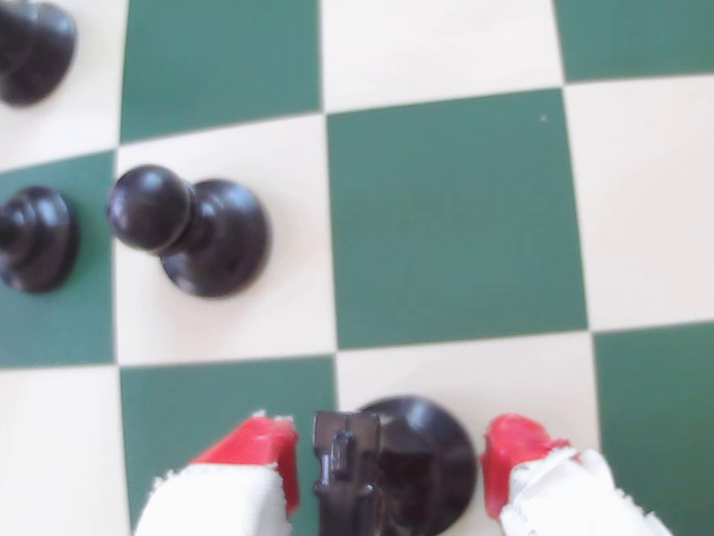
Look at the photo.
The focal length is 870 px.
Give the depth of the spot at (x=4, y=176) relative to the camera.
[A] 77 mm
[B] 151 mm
B
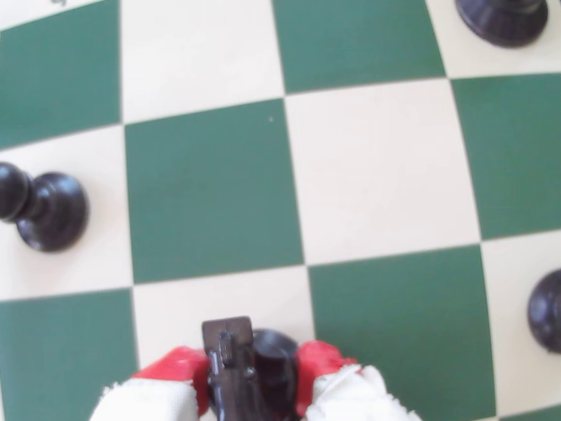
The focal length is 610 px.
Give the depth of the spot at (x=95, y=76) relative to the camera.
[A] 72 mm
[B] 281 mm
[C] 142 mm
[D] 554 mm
C
